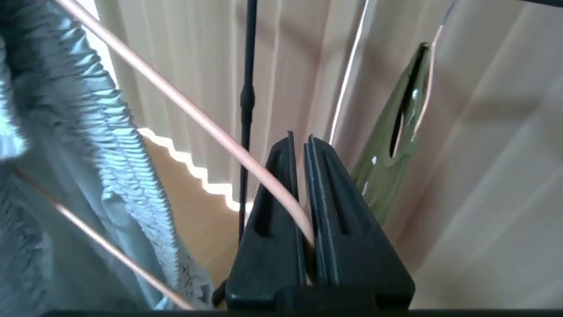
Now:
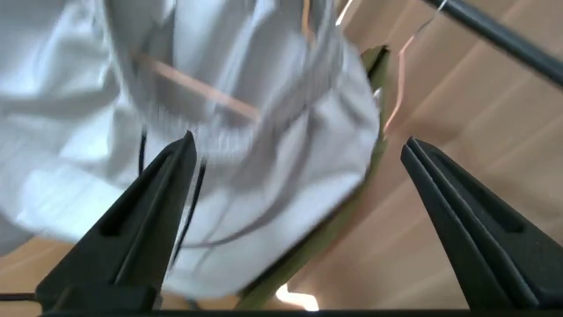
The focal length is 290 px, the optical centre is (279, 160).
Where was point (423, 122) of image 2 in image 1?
[487, 106]
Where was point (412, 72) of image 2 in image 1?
[456, 58]
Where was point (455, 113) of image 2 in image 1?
[523, 85]
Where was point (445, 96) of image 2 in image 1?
[505, 71]
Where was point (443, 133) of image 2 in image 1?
[516, 111]
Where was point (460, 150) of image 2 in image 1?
[545, 124]
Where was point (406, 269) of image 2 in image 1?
[521, 272]
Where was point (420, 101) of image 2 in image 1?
[476, 85]
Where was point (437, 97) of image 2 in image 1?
[495, 74]
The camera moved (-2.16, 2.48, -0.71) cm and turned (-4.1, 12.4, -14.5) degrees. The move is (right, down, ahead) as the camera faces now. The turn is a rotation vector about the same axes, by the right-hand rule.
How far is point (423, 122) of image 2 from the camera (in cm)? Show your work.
In image 1: (487, 106)
Lens distortion: small
Corrected for the turn = (487, 106) rotated by (4.1, -12.4, 14.5) degrees = (414, 133)
Shift in y = 133 − 122 = 11 px
Pixels from centre = 133 − 160 = -27 px
Depth = (focal length × move down − pixels from centre × move ahead) ÷ shift = (290 × 2.48 − (-27) × (-0.71)) ÷ 11 = (719.2 − 19.17) ÷ 11 = 700.03 ÷ 11 = 63.6 cm
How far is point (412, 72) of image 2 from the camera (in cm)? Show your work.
In image 1: (456, 58)
Lens distortion: small
Corrected for the turn = (456, 58) rotated by (4.1, -12.4, 14.5) degrees = (402, 83)
Shift in y = 83 − 72 = 11 px
Pixels from centre = 83 − 160 = -77 px
Depth = (focal length × move down − pixels from centre × move ahead) ÷ shift = (290 × 2.48 − (-77) × (-0.71)) ÷ 11 = (719.2 − 54.67) ÷ 11 = 664.53 ÷ 11 = 60.4 cm
